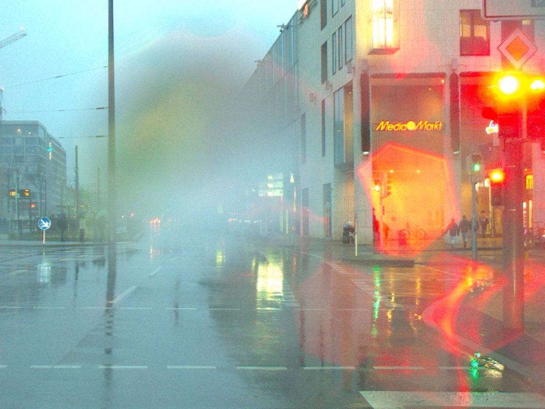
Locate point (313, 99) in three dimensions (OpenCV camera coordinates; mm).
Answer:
(2868, -7112, 56721)

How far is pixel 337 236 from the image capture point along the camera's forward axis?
169ft

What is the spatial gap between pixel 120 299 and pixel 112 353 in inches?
226

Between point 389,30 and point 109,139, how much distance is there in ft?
117

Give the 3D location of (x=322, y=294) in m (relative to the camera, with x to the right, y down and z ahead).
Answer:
(3.57, 6.10, 56.77)

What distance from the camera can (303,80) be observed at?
61.6 metres

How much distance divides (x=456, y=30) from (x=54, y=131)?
3036 cm

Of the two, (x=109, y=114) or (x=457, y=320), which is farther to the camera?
(x=109, y=114)

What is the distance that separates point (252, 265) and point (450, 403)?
5514 centimetres

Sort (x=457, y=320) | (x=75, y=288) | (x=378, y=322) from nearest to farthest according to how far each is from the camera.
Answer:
(x=457, y=320) < (x=75, y=288) < (x=378, y=322)

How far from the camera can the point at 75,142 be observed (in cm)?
3863

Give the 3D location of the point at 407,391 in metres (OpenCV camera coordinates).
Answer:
(1.17, 1.55, 7.01)

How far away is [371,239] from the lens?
150 ft

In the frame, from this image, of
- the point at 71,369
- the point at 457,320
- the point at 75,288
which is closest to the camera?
the point at 71,369

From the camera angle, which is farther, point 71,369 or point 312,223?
point 312,223

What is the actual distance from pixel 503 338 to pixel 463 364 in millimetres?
2014

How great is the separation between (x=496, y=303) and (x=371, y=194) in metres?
34.9

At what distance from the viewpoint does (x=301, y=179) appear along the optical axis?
6243 centimetres

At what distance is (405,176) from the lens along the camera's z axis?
2058 inches

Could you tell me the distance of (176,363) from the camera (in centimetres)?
805

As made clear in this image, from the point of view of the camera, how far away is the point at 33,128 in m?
38.2

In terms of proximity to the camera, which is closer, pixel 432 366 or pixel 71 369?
pixel 71 369

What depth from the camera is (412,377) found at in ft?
25.6
